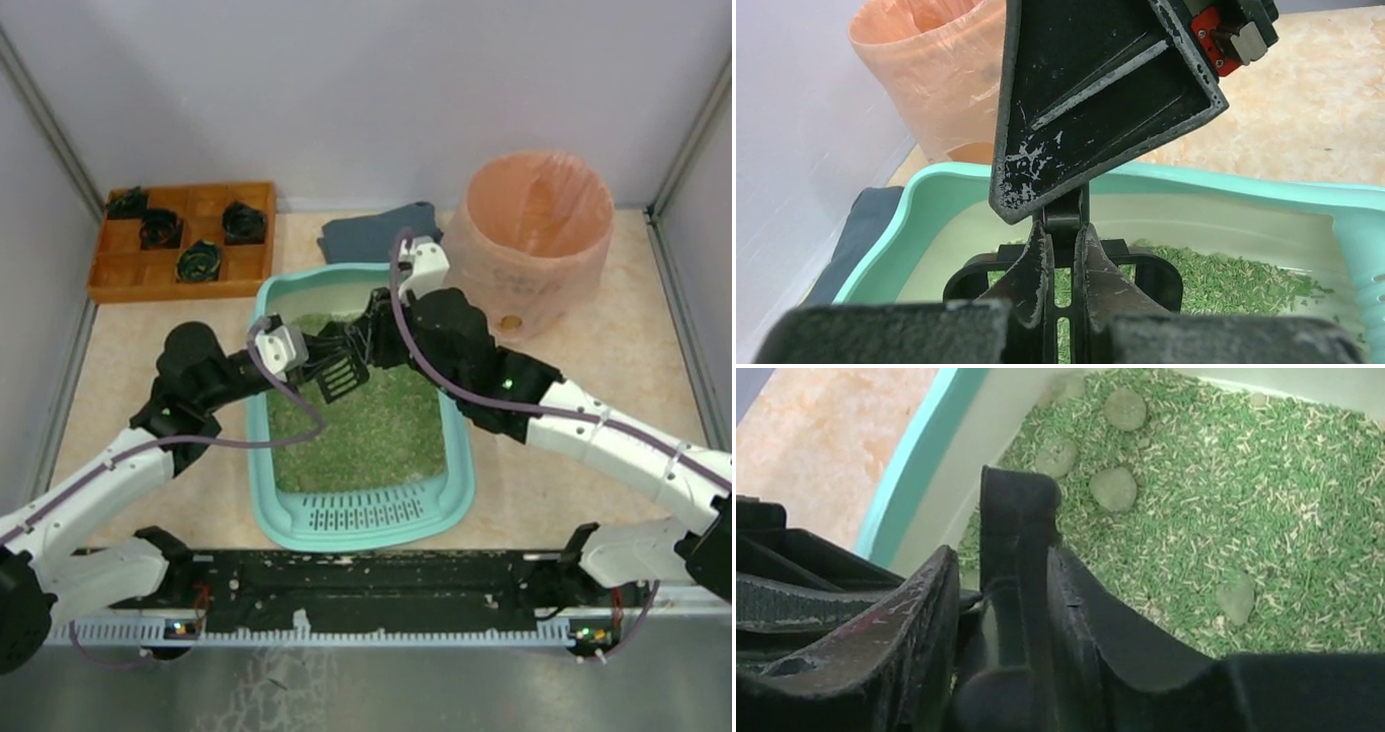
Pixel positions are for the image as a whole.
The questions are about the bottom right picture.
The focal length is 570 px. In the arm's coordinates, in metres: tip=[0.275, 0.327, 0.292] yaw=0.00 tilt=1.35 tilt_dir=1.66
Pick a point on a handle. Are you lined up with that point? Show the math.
Handle: at (1016, 513)
Going straight down, the gripper lands at: (1025, 571)
Gap right in the image ≈ -0.005 m
Gap up in the image ≈ 0.022 m
Image right, in the arm's axes = (cos(yaw), sin(yaw)) = (cos(0.00), sin(0.00)) = (1.000, 0.000)
Image up, in the arm's axes = (-sin(yaw), cos(yaw)) = (0.000, 1.000)
Move = gap right × image right + gap up × image up = -0.005 × (1.000, 0.000) + 0.022 × (0.000, 1.000) = (-0.005, 0.022) m
New position = tip + move = (0.275, 0.327) + (-0.005, 0.022) = (0.270, 0.349) m
Length of the move = √((-0.005)² + 0.022²) = 0.023 m
Lined up (within 0.02 m)? 0.023 ≥ 0.02, so no
